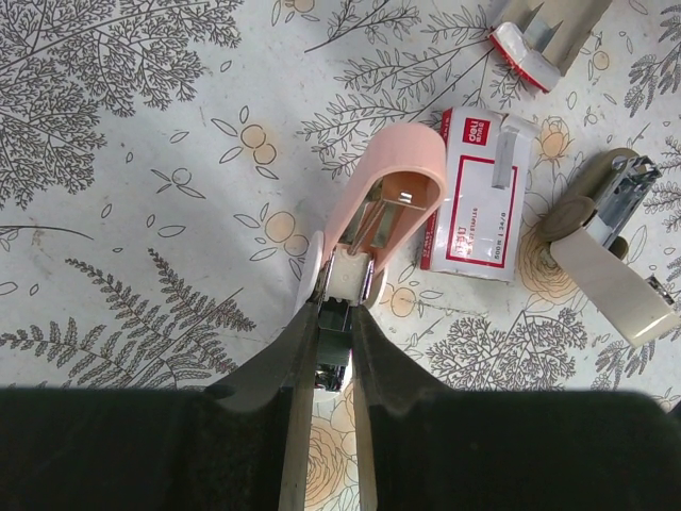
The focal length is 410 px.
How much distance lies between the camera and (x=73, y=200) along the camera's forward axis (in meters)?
0.15

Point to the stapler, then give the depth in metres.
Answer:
(383, 202), 0.124 metres

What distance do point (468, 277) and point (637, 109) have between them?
123 mm

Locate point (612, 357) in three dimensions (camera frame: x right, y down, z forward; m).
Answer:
(0.134, 0.048, 0.203)

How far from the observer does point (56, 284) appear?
14.8 cm

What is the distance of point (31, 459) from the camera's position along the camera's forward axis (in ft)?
0.10

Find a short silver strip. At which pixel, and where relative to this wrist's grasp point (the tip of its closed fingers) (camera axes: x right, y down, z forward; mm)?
(511, 144), offset (73, -66, 19)

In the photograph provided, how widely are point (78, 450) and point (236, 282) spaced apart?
133mm

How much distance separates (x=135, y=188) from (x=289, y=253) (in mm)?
62

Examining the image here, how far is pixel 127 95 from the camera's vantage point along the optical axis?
0.496 ft

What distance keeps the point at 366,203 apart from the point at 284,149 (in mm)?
55

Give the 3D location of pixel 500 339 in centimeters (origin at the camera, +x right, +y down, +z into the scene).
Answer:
(7.2, 3.6, 18.9)

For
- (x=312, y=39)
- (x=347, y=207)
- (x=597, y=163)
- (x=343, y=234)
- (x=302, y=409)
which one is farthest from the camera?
(x=597, y=163)

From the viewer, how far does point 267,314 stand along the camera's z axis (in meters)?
0.17

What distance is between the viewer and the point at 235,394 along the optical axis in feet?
0.24

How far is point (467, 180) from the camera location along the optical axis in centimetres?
16.6

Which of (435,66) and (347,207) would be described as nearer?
(347,207)

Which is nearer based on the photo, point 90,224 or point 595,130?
point 90,224

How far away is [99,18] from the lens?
0.487 ft
